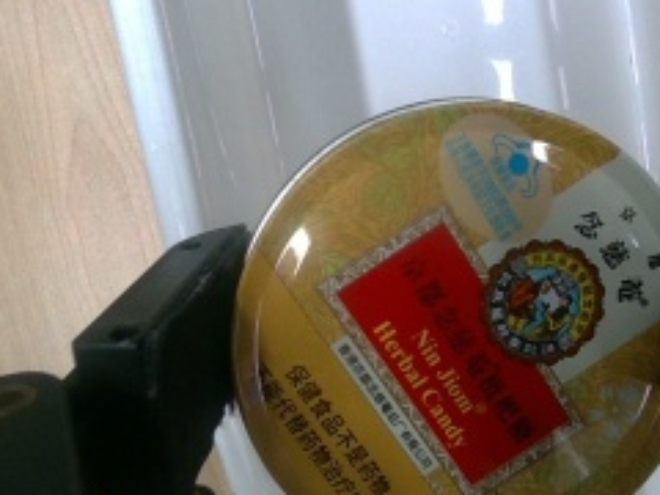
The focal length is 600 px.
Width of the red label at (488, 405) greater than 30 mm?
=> No
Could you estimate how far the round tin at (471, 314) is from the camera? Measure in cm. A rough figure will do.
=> 8 cm, roughly.
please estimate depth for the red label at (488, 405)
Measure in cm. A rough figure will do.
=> 8 cm or so.
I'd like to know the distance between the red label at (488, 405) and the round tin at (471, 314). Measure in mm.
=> 13 mm
